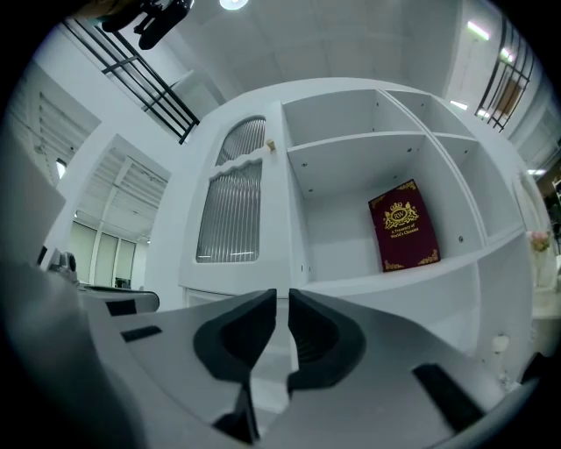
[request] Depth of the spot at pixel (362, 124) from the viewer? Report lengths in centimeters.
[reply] approx. 47 cm
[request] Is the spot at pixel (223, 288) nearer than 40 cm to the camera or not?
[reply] yes
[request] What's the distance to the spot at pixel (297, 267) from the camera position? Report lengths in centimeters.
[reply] approx. 23 cm
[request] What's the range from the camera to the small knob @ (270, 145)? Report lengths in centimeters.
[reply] approx. 29 cm
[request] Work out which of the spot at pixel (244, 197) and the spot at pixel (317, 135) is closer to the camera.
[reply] the spot at pixel (244, 197)
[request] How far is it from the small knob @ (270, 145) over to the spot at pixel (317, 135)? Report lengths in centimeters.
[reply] approx. 40 cm
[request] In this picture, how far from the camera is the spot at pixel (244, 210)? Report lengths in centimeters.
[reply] approx. 28 cm
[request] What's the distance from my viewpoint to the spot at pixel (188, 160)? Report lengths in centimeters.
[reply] approx. 118 cm
